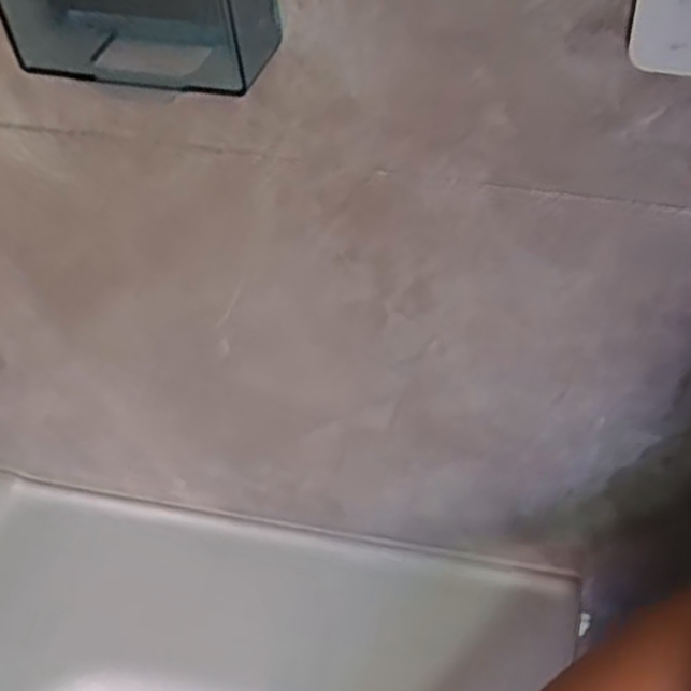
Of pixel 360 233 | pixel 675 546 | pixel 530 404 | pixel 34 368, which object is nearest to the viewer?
pixel 360 233

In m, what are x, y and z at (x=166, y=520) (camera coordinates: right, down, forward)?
(-0.139, 0.138, 0.681)

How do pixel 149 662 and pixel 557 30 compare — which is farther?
pixel 149 662

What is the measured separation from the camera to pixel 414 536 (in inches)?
24.72

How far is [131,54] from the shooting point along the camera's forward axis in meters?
0.39

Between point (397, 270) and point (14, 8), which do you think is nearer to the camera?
point (14, 8)

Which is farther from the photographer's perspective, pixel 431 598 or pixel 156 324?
pixel 431 598

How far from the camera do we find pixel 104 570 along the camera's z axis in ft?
2.23

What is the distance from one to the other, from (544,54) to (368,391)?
0.24m

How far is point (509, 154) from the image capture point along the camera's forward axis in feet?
1.23

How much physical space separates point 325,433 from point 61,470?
0.26m

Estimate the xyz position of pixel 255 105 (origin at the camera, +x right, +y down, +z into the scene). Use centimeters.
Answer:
(-3.9, -10.7, 39.7)

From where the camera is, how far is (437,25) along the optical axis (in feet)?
1.11

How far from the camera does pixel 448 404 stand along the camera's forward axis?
1.657 ft

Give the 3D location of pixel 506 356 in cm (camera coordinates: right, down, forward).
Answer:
(8.9, 0.6, 46.1)

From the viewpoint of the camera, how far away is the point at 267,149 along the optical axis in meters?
0.41

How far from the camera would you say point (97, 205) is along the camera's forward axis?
475mm

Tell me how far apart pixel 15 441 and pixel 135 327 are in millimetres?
210

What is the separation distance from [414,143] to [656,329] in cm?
15.4

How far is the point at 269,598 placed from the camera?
63.2 cm

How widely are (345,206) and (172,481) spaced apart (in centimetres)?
33.2

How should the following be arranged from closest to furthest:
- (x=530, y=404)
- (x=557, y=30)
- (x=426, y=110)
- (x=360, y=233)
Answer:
(x=557, y=30) < (x=426, y=110) < (x=360, y=233) < (x=530, y=404)

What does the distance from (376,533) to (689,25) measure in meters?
0.44
